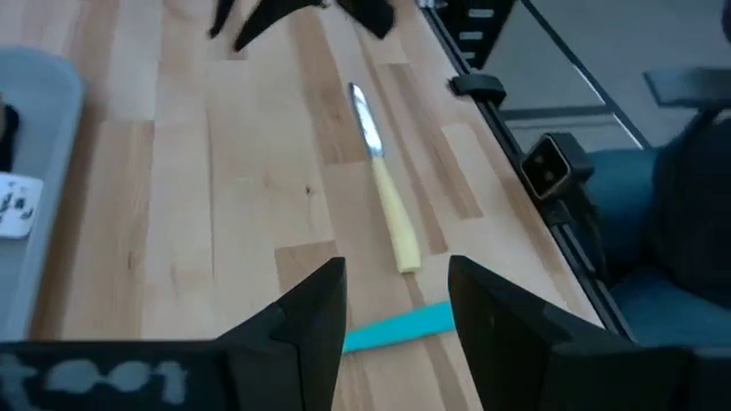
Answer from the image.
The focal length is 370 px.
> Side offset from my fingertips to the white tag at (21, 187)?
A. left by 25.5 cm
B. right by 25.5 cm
A
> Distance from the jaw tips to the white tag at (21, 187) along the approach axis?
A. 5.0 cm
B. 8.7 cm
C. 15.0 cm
C
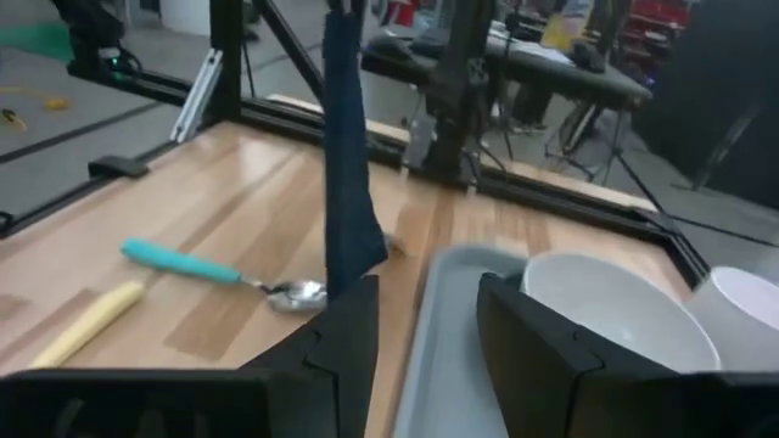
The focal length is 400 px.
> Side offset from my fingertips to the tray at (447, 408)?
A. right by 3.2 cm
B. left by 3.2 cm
A
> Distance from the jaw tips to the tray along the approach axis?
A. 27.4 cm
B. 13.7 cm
B
